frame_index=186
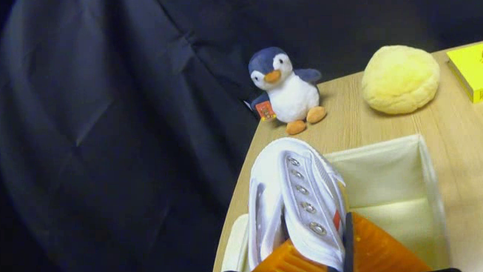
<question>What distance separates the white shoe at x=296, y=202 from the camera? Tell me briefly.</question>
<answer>Its depth is about 4.9 in.</answer>
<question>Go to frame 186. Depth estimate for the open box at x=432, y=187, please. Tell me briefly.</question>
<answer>The camera is 6.4 in from the open box at x=432, y=187.</answer>
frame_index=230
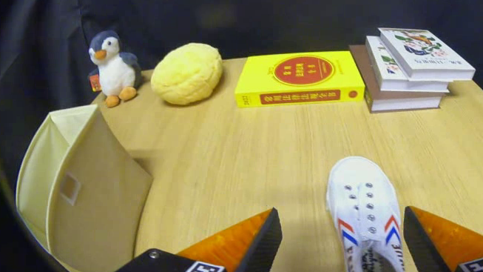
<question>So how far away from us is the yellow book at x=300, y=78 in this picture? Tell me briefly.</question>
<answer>The yellow book at x=300, y=78 sits about 19.7 in away.</answer>
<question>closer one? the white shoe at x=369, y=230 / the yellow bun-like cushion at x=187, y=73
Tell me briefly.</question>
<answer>Looks like the white shoe.</answer>
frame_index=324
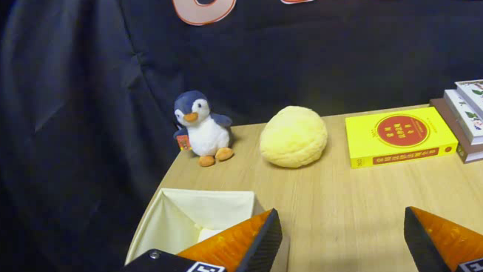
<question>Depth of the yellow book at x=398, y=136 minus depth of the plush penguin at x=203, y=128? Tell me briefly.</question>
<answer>Just about -7.7 in.</answer>
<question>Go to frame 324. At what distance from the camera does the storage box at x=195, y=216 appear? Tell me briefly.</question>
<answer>18.1 in from the camera.</answer>
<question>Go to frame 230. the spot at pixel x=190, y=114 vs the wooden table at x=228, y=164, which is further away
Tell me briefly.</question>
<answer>Looks like the spot at pixel x=190, y=114.</answer>
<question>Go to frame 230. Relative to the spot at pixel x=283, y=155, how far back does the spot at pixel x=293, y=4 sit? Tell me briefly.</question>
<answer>8.6 in farther.</answer>
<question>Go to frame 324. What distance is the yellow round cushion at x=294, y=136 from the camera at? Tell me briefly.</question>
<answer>Maybe 21.7 in.</answer>
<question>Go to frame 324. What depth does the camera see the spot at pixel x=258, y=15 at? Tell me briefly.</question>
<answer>Depth: 27.2 in.</answer>
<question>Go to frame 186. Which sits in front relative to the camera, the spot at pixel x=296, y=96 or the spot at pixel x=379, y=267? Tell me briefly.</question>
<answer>The spot at pixel x=379, y=267 is closer.</answer>
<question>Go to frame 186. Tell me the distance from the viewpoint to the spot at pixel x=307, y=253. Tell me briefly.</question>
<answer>I'd say 3.9 in.</answer>
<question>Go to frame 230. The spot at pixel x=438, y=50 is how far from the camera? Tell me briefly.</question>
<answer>About 15.5 in from the camera.</answer>
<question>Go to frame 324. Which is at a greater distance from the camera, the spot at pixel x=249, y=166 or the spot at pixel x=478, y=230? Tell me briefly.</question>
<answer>Farther: the spot at pixel x=249, y=166</answer>
